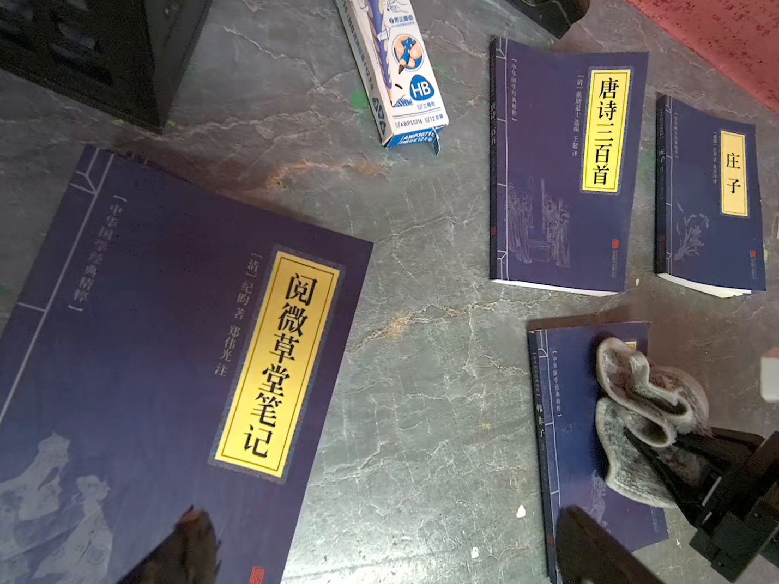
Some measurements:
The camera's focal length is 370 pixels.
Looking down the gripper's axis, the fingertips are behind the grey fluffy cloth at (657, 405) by 167 mm.
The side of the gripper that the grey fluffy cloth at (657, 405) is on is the right.
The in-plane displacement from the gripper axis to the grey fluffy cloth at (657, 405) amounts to 214 mm right and 99 mm down.
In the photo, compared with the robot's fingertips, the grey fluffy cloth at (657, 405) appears higher.
